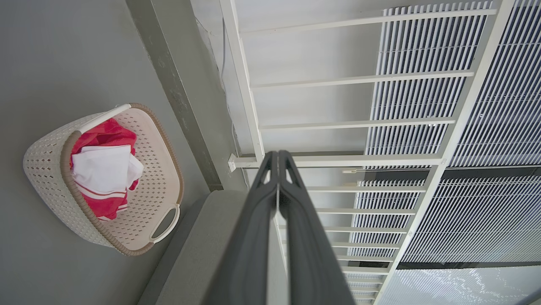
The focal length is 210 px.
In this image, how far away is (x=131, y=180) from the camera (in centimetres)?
48.8

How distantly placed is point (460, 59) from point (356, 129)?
1.581ft

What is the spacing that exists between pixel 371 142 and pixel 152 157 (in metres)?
0.837

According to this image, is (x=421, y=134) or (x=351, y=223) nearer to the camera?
(x=421, y=134)

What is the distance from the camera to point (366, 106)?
1008 mm

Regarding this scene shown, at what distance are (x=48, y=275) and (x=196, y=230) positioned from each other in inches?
13.19

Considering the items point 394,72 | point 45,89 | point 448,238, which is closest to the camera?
point 45,89

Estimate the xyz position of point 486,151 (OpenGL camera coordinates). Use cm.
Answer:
(99.8, -3.6, -88.5)

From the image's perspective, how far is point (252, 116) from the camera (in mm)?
840

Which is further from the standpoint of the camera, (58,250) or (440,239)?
(440,239)

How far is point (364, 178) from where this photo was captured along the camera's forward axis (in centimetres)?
101.3

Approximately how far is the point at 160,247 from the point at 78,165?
15.04 inches

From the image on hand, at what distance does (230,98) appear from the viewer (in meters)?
1.035

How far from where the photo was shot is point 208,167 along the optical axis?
86.8 centimetres

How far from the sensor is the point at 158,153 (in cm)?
49.9

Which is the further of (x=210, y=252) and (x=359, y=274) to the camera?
(x=359, y=274)

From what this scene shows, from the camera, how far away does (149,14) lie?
0.537 meters

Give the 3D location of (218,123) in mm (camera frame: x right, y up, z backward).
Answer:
(-225, 93, -909)

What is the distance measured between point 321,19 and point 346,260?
1441mm

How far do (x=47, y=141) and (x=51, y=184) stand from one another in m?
0.065

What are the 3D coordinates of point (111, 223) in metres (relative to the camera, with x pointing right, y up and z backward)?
(-0.348, -0.174, -0.437)

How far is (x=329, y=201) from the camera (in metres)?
1.227

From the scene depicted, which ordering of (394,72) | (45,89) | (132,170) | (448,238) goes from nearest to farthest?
(45,89) < (132,170) < (394,72) < (448,238)
